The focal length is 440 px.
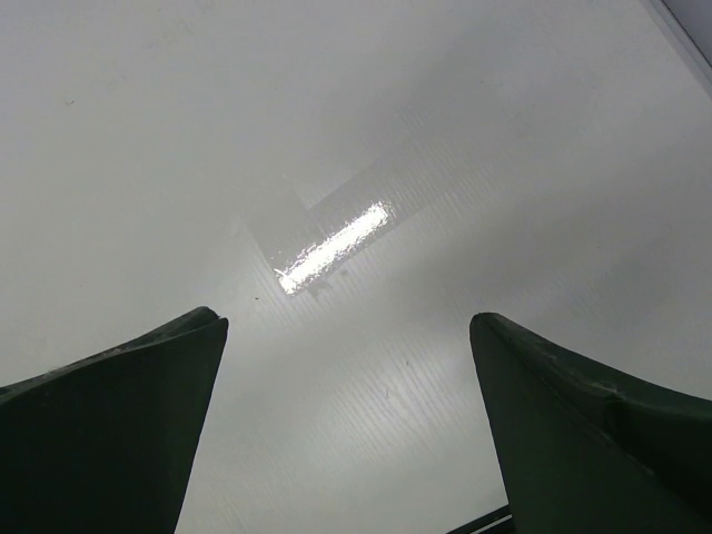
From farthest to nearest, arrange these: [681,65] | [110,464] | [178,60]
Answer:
1. [178,60]
2. [681,65]
3. [110,464]

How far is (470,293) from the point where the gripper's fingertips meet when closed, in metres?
0.180

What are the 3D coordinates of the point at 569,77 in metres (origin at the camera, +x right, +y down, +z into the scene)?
(0.143, -0.123, 0.286)

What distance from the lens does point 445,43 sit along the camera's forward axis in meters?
0.301

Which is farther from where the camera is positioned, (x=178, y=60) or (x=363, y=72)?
(x=178, y=60)

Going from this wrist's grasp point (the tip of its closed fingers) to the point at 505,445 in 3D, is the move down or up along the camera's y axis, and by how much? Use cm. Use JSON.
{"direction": "down", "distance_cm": 3.1}

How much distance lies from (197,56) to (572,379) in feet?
1.177

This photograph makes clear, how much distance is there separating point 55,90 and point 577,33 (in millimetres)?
415

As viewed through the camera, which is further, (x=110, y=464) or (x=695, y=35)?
(x=695, y=35)

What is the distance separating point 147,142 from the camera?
35.7 cm

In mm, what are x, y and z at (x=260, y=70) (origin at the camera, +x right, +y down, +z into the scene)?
(-71, -147, 332)

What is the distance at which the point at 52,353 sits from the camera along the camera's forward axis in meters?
0.391

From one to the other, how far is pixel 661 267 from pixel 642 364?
0.214 ft

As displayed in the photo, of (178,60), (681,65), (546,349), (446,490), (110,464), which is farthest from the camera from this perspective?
(178,60)

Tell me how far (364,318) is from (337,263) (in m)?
0.046

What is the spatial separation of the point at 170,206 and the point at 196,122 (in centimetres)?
7.0

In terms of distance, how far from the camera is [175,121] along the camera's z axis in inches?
13.79

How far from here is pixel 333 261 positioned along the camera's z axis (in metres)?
0.329

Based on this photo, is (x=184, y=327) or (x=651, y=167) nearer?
(x=184, y=327)

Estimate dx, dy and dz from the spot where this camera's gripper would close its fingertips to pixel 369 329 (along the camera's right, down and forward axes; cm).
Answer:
(1.5, 3.1, 17.7)

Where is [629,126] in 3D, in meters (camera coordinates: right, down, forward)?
(0.179, -0.089, 0.280)

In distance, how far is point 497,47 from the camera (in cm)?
29.4

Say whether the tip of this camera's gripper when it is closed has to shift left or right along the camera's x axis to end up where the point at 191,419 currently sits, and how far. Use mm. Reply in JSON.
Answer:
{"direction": "left", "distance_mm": 42}

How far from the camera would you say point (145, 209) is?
0.361m

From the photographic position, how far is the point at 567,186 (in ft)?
0.952

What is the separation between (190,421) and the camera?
0.392 feet

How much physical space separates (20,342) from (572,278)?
0.471m
